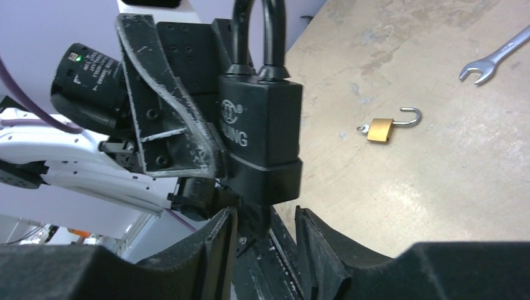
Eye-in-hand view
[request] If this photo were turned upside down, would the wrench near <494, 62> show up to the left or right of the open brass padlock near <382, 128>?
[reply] Left
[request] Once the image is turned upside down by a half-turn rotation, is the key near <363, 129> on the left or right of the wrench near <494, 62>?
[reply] Right
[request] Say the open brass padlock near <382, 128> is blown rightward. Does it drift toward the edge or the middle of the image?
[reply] The edge
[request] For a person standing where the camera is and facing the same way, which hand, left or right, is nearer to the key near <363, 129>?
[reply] Right
